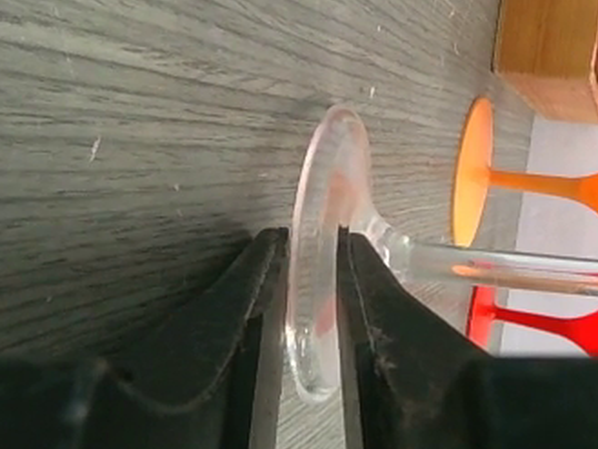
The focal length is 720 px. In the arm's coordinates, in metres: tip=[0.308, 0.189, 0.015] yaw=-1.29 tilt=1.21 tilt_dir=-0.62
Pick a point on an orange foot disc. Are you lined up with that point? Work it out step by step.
Orange foot disc: pixel (475, 157)
Spot straight below the gripper: (270, 239)
Error right in the picture ≈ 0.199 m
Error up in the picture ≈ -0.028 m (measured parallel to the ground, though from here the point appears above the landing spot)
Picture right, in the arm's axes = (cos(yaw), sin(yaw)) = (cos(-1.29), sin(-1.29)) = (0.277, -0.961)
Picture up, in the arm's axes = (-sin(yaw), cos(yaw)) = (0.961, 0.277)
Move = error right * picture right + error up * picture up = 0.199 * (0.277, -0.961) + (-0.028) * (0.961, 0.277) = (0.028, -0.199) m
Target = tip + move = (0.308, 0.189) + (0.028, -0.199) = (0.336, -0.010) m
Distance to move = sqrt(0.028^2 + (-0.199)^2) = 0.201 m
Lined up (within 0.02 m)? 0.201 >= 0.02, so no
